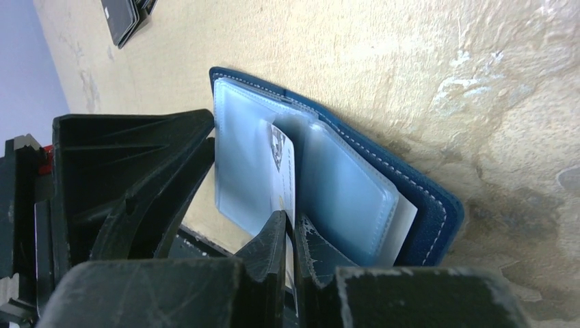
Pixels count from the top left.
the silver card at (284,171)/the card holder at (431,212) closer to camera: card holder
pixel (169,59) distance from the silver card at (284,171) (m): 0.154
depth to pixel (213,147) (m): 0.198
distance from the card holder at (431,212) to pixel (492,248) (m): 0.023
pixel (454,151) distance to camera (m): 0.102
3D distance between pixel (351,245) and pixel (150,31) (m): 0.226
